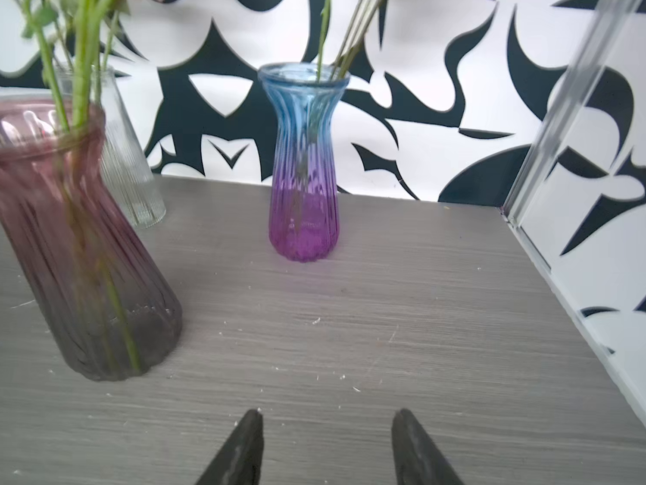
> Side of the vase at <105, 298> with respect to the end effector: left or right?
Left
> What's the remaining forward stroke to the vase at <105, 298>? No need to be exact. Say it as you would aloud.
Fourteen centimetres
